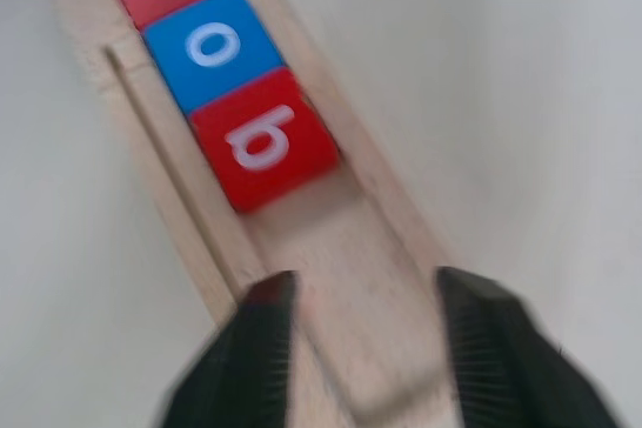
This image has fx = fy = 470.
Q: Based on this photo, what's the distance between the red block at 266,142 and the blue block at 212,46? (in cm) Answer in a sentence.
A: A straight line from the red block at 266,142 to the blue block at 212,46 would be 3.5 centimetres long.
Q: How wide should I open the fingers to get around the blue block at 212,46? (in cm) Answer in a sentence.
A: A grasp on the blue block at 212,46 requires a jaw opening of about 3.2 centimetres.
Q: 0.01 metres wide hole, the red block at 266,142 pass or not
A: Nope
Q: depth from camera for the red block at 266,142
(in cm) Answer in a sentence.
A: The red block at 266,142 appears at a camera distance of 12.7 centimetres.
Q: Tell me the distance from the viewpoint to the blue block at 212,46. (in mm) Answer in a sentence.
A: The estimated depth of the blue block at 212,46 from the camera is 134 millimetres.
